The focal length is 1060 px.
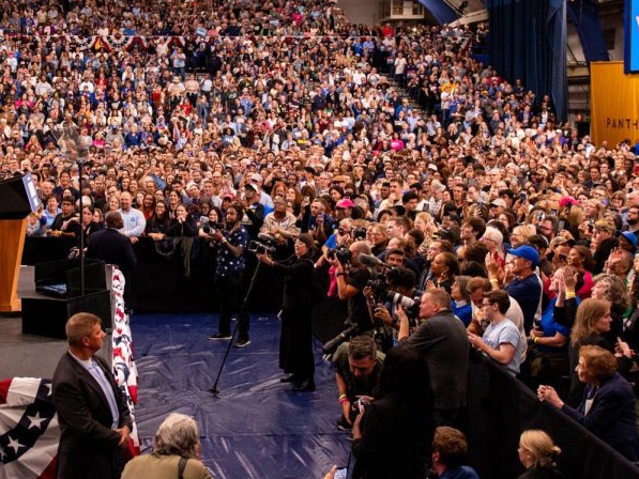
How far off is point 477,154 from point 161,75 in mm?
8857

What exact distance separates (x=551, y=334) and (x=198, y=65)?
21.3 meters

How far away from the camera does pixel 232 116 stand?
2424 cm

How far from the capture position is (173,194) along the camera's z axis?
14558 mm

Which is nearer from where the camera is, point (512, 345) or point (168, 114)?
point (512, 345)

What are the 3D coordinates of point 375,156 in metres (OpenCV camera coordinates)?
(1.08, -1.62, 20.81)

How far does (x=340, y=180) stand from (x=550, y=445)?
906cm

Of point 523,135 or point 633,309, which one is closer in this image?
point 633,309

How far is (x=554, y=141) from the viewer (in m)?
22.4

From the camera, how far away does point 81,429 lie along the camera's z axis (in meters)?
5.25

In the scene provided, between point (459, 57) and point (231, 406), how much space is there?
69.2ft

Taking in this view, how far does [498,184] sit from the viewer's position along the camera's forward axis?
13.5 metres

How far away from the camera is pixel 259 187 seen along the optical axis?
14.9 m

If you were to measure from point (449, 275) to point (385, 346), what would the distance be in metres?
1.01

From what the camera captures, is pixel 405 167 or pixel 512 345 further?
pixel 405 167

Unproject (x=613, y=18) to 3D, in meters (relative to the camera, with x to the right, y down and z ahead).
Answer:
(7.89, -5.93, 28.75)

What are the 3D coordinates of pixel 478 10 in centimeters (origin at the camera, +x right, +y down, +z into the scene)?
(497, -717, 3330)

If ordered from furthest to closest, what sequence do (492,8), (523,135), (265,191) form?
(492,8)
(523,135)
(265,191)

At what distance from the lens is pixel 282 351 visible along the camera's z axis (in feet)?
32.6

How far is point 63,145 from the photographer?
7097 mm

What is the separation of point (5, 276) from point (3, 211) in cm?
66

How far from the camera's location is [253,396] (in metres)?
9.45

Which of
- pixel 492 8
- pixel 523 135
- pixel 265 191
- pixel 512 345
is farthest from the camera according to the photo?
pixel 492 8
